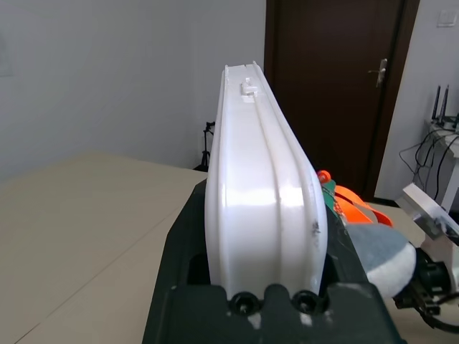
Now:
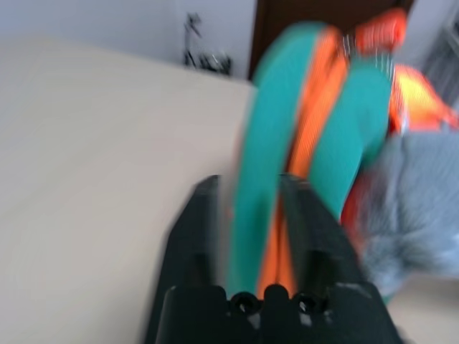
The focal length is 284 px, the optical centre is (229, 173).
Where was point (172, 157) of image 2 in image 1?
hidden
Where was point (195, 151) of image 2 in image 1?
hidden
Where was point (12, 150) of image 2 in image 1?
[89, 242]
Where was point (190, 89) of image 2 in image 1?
hidden
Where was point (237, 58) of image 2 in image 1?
hidden
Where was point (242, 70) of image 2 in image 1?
hidden
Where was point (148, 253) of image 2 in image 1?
hidden
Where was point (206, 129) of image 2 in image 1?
hidden
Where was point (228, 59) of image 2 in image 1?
hidden
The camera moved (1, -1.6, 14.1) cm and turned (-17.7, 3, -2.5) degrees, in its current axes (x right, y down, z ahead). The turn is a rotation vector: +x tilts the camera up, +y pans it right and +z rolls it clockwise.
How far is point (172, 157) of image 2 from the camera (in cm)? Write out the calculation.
Match in image 1: hidden, so can't triangulate
Depth by eye ≈ 44.2 cm
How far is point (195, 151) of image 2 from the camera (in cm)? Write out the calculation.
Match in image 1: hidden, so can't triangulate
Depth by eye ≈ 46.1 cm
